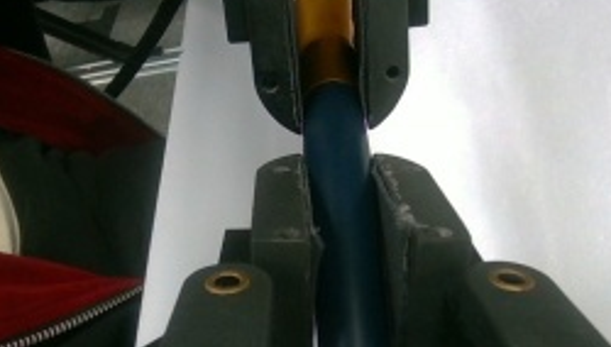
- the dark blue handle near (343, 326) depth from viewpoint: 83 millimetres
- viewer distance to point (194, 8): 326 millimetres
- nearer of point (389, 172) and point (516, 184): point (389, 172)
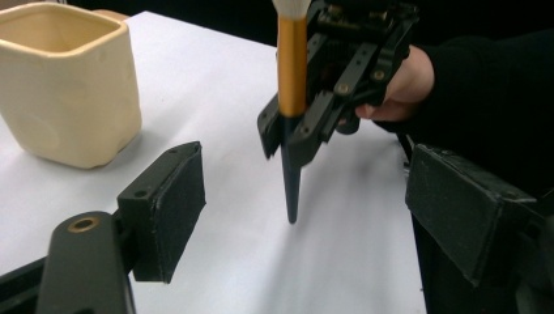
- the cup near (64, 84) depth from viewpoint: 194 millimetres
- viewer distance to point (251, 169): 295 millimetres
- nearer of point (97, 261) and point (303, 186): point (97, 261)
